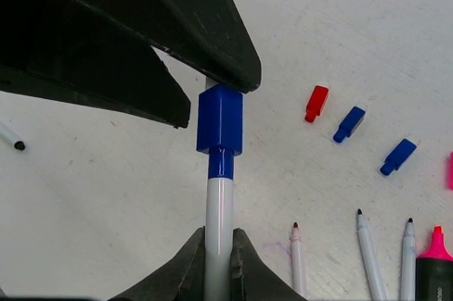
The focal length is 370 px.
Edge to edge, the blue pen cap seen at (x=220, y=102) spans 0.016 metres.
The depth of the thin white pen seen at (x=367, y=245) is 0.277 metres.
Measured from the camera, the blue pen cap seen at (x=220, y=102) is 0.123 metres away.
